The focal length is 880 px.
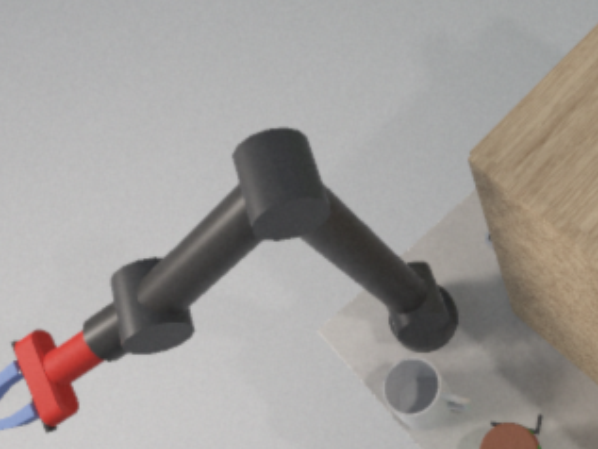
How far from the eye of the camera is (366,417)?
2049 mm

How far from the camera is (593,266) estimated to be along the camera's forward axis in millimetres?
761

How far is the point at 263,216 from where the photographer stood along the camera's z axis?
806mm

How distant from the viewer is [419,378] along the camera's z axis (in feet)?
4.037

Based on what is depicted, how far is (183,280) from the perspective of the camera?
934 millimetres

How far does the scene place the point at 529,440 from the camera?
105.8cm

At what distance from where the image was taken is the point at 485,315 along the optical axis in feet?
4.064

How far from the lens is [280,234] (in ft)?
2.770

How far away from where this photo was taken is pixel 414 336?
118.8 cm

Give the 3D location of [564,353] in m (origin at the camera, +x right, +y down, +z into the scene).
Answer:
(0.356, 0.179, 1.162)
